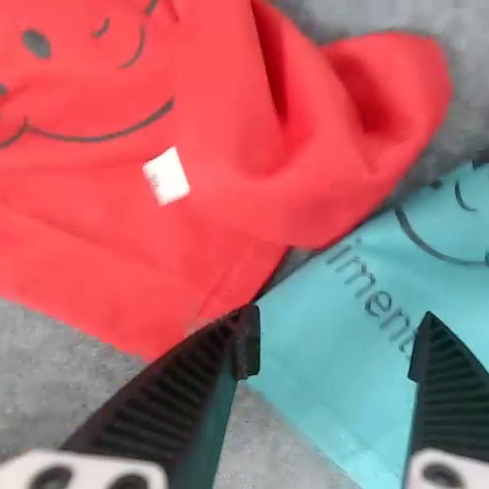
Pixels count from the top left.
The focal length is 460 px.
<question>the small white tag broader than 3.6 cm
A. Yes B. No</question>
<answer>B</answer>
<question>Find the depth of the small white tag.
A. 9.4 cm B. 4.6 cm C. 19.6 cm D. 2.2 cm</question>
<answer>C</answer>
